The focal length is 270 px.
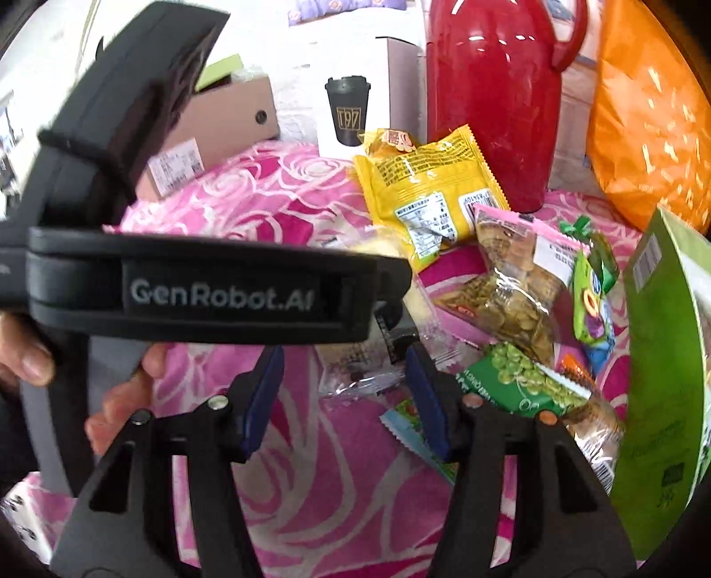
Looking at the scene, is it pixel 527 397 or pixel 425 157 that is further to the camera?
pixel 425 157

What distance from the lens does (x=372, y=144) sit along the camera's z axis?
22.4cm

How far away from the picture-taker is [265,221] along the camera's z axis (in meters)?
0.214

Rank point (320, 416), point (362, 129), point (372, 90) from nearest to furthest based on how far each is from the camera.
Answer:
point (320, 416)
point (372, 90)
point (362, 129)

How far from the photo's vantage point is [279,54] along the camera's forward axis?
31.6 cm

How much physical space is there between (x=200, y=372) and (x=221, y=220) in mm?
151

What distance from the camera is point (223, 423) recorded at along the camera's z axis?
6.3 centimetres

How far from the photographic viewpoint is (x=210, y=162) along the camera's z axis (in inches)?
13.63

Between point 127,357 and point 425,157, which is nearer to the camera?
point 127,357

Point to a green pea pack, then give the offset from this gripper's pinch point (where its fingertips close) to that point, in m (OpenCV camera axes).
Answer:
(525, 383), offset (0.065, 0.001, -0.051)

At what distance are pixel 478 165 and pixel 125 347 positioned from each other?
21.7 cm

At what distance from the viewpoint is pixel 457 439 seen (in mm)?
61

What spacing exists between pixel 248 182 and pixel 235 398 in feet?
0.867

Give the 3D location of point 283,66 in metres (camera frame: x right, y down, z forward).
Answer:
(-0.096, -0.342, 0.332)

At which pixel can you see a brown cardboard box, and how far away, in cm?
(209,134), 32.2 cm

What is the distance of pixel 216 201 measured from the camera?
0.265m

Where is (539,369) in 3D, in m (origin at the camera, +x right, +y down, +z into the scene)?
(0.073, 0.033, 0.078)

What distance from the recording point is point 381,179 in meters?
0.159

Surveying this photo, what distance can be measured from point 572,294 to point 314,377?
0.130m
